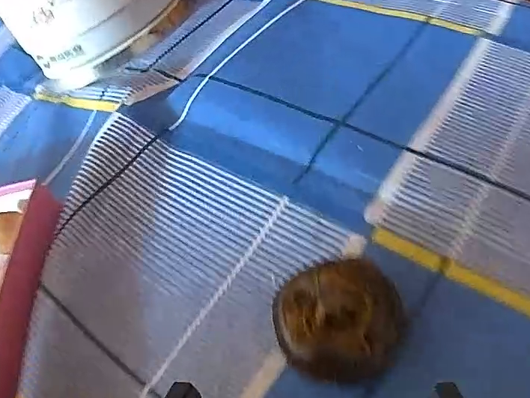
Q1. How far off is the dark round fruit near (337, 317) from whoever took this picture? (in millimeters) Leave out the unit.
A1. 156

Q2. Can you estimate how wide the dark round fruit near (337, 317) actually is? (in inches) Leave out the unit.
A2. 1.8

